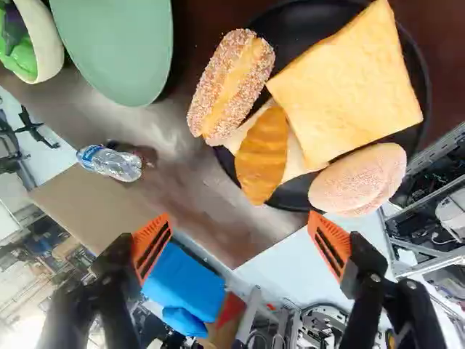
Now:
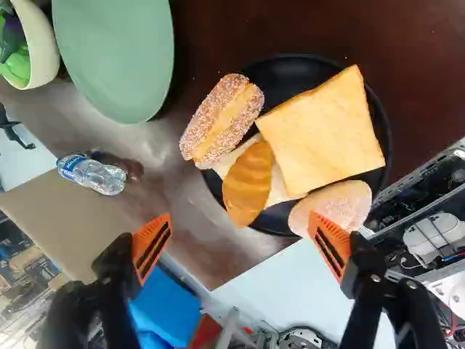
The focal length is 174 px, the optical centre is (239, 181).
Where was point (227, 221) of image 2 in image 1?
[242, 200]
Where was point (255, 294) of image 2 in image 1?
[276, 273]
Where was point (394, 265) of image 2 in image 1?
[425, 240]
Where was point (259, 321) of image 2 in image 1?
[282, 298]
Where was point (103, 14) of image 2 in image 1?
out of view
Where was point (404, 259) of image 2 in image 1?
[436, 234]
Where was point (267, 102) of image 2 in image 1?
[279, 60]
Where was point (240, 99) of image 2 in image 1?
[247, 58]
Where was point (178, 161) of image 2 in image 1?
[190, 143]
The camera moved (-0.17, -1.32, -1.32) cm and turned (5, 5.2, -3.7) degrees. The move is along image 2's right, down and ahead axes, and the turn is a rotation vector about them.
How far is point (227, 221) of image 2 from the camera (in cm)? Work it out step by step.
In image 1: (242, 200)
Lens distortion: small
With the camera's turn undone = (242, 200) rotated by (-5, -5.2, 3.7) degrees = (224, 215)
Shift in y = 215 − 221 = -6 px, too small to triangulate
Estimated depth ≈ 34.1 cm
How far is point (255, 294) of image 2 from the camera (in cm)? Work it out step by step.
In image 1: (276, 273)
Lens distortion: small
With the camera's turn undone = (276, 273) rotated by (-5, -5.2, 3.7) degrees = (255, 294)
Shift in x = 255 − 255 = 0 px, too small to triangulate
Estimated depth ≈ 171.0 cm
